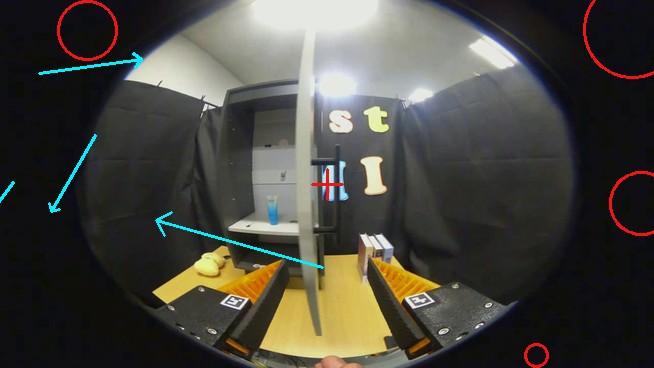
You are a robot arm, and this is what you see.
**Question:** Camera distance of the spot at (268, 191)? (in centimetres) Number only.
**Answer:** 76.2

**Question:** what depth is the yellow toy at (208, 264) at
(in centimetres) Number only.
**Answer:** 55.4

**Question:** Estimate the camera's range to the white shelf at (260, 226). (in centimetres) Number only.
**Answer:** 57.0

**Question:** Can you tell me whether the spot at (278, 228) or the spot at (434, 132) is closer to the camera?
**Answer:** spot at (278, 228)

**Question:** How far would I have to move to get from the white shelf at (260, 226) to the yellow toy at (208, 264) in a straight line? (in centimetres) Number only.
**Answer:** 40.5

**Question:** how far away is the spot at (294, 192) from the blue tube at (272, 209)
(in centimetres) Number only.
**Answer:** 19.3

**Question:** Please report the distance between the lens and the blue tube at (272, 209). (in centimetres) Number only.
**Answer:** 59.4

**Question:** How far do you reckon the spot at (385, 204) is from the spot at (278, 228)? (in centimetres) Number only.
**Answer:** 81.4

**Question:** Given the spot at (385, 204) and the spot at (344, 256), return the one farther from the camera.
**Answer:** spot at (385, 204)

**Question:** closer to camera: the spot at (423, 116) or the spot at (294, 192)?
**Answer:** spot at (294, 192)

